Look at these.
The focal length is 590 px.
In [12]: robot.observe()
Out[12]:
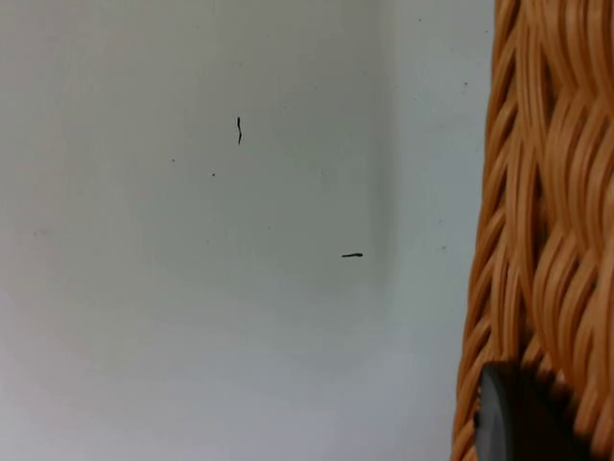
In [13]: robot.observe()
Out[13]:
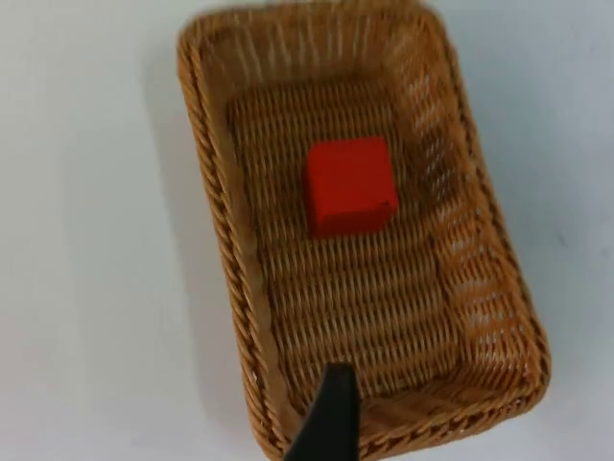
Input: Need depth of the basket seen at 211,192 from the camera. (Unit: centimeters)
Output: 35.8
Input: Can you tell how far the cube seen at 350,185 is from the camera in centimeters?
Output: 37.1
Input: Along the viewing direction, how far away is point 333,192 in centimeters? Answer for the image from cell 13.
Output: 36.8
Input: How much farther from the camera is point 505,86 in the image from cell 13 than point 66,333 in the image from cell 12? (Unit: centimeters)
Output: 20.5
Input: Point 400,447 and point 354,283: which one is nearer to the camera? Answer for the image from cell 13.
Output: point 400,447
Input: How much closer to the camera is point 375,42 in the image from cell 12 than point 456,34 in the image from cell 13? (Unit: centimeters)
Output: 17.2
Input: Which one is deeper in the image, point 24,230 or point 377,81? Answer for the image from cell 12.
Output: point 377,81
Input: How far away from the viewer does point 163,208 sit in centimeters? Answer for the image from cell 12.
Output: 30.1
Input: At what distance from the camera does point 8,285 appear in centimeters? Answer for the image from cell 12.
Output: 27.7
